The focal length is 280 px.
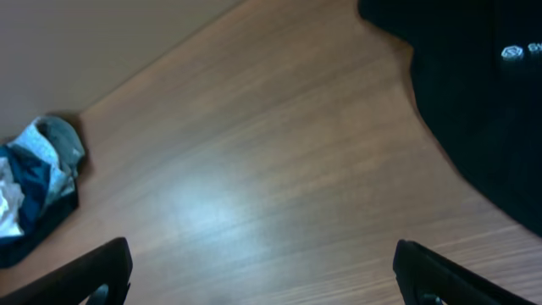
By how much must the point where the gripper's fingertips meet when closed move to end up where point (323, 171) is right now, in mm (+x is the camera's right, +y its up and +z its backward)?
(83, 5, -321)

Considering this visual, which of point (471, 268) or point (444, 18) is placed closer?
point (471, 268)

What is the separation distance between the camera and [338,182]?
1.327 feet

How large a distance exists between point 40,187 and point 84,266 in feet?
2.27

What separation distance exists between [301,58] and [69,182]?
0.59 meters

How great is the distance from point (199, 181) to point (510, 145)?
0.46m

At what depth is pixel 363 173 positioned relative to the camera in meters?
0.39

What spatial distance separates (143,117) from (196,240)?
11.43 inches

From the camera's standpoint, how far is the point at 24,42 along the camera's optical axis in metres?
0.45

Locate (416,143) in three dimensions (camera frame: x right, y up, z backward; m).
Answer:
(0.201, 0.011, -0.371)

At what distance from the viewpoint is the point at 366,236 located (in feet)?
1.24

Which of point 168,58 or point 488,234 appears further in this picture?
point 168,58

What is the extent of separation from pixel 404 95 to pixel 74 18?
529mm

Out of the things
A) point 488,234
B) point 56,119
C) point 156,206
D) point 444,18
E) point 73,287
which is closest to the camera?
point 73,287

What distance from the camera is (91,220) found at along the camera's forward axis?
0.61m

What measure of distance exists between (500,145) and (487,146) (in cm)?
1.4

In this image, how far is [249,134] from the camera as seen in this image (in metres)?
0.48

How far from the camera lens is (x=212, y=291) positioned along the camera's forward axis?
0.46m

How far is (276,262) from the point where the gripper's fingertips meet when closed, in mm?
355

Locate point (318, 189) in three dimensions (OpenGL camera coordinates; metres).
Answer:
(0.076, -0.057, -0.414)

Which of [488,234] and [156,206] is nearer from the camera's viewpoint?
[488,234]

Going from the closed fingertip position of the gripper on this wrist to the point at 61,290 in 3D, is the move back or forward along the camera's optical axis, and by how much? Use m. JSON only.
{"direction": "back", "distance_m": 0.032}

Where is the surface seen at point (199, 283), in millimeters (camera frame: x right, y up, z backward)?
(-119, -227, -471)

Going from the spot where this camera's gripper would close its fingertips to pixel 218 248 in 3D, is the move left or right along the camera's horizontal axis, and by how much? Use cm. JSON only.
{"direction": "left", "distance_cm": 8.4}

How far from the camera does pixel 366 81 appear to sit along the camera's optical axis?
0.41 m

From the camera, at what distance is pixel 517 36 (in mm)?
335

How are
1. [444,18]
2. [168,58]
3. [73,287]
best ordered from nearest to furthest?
1. [73,287]
2. [444,18]
3. [168,58]
